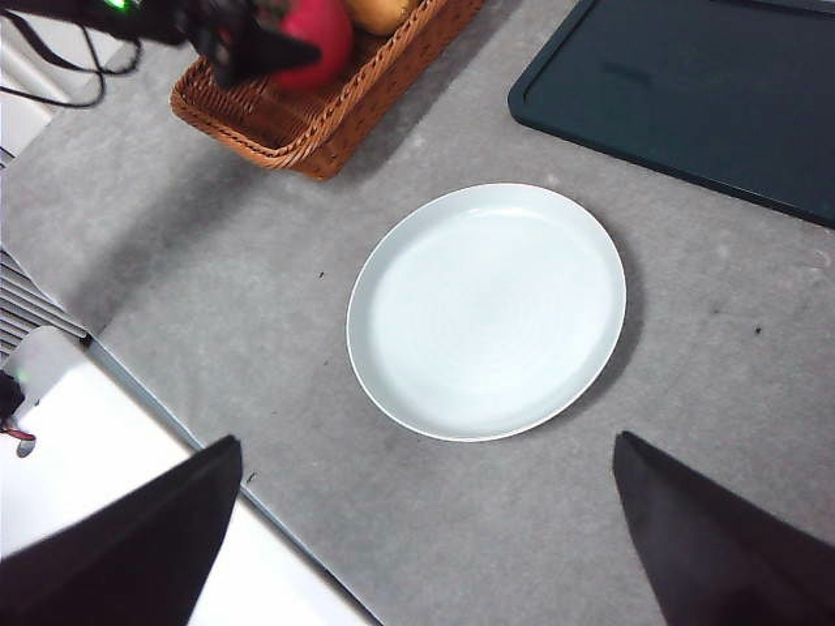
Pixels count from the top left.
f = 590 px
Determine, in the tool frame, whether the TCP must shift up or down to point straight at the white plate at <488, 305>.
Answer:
Down
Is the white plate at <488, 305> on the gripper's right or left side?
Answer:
Right
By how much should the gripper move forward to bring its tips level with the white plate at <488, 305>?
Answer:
0.263 m
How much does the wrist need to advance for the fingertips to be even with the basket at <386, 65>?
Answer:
0.388 m
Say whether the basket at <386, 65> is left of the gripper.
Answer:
Yep
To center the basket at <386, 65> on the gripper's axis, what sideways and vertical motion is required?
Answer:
0.032 m to the left, 0.084 m up
